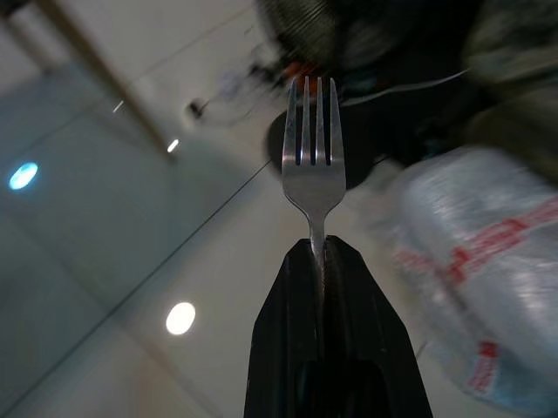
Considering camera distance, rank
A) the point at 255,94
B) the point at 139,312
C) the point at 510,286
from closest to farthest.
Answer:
1. the point at 510,286
2. the point at 139,312
3. the point at 255,94

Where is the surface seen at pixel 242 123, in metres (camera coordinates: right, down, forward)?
(-0.110, -0.248, 1.068)

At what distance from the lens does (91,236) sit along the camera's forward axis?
2.895ft

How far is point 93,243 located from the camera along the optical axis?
2.868ft

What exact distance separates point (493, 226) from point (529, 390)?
31.2 cm

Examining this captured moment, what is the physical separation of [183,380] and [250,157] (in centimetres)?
57.7

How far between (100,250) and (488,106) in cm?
99.0

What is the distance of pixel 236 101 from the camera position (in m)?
1.118

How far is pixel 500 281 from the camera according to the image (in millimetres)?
551

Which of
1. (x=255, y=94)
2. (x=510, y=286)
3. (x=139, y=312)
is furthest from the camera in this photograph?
(x=255, y=94)

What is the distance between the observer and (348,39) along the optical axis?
67.1 centimetres

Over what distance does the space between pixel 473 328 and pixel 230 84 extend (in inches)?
37.59

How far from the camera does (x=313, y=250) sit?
97 millimetres

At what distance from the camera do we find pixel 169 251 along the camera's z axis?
0.862 meters

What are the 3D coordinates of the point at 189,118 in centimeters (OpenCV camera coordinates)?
(-27.2, -26.4, 107.8)

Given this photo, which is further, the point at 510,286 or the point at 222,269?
the point at 222,269

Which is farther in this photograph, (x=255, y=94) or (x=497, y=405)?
(x=255, y=94)

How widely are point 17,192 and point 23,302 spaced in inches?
12.10

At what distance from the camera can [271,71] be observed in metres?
1.166

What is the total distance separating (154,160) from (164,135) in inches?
3.72

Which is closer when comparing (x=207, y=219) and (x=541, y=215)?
(x=541, y=215)

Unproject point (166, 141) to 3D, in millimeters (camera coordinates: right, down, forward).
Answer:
(-326, -187, 1031)

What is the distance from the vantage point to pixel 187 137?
1.039m
